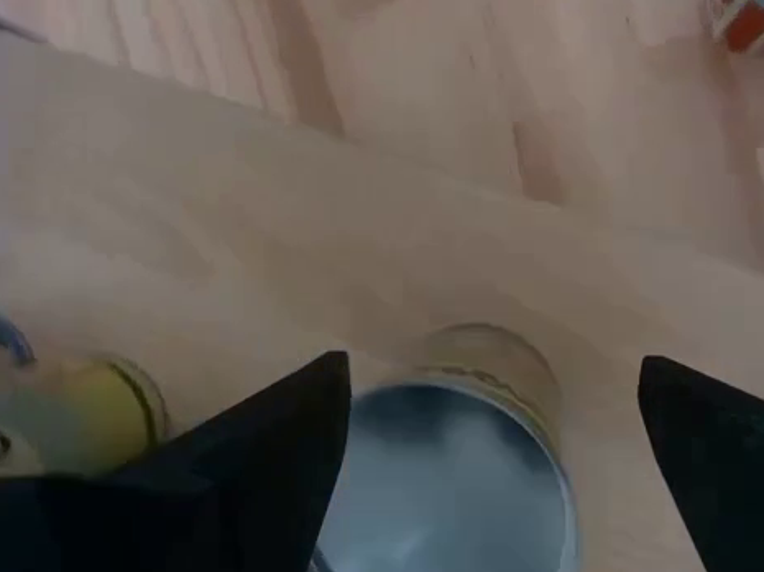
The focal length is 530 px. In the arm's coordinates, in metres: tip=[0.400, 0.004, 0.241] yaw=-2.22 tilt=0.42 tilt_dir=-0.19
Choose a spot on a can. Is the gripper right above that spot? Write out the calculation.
Can: pixel (447, 485)
Where the gripper would land: (536, 345)
Error right in the picture ≈ -0.013 m
Error up in the picture ≈ -0.022 m
Picture right, in the arm's axes = (cos(yaw), sin(yaw)) = (cos(-2.22), sin(-2.22)) = (-0.605, -0.797)
Picture up, in the arm's axes = (-sin(yaw), cos(yaw)) = (0.797, -0.605)
Move = error right × picture right + error up × picture up = -0.013 × (-0.605, -0.797) + (-0.022) × (0.797, -0.605) = (-0.010, 0.024) m
Target = tip + move = (0.400, 0.004) + (-0.010, 0.024) = (0.390, 0.028) m
Distance to move = √((-0.010)² + 0.024²) = 0.026 m
Lined up (within 0.02 m)? 0.026 ≥ 0.02, so no
